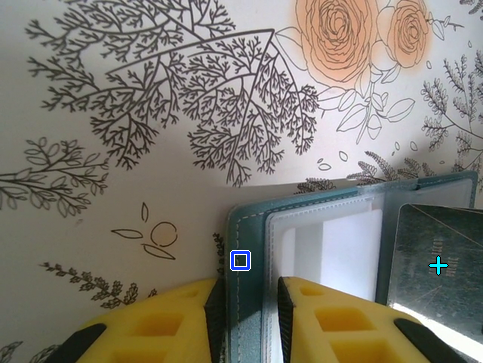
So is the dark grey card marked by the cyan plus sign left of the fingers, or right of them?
Right.
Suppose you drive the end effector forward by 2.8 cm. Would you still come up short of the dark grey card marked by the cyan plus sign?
Nope.
